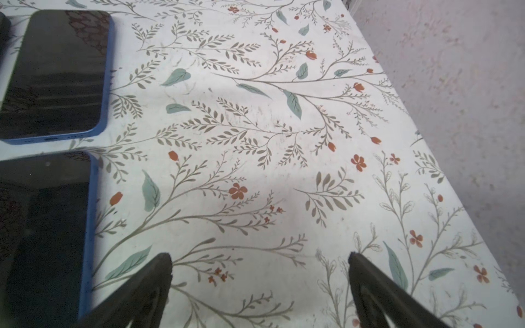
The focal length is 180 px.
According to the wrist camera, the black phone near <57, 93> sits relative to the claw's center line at 2.5 inches up.
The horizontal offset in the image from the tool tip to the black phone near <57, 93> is 6.8 inches left.
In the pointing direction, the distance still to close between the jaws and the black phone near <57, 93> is 4.2 inches.
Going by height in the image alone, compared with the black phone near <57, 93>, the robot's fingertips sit lower.
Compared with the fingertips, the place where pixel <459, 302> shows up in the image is lower.
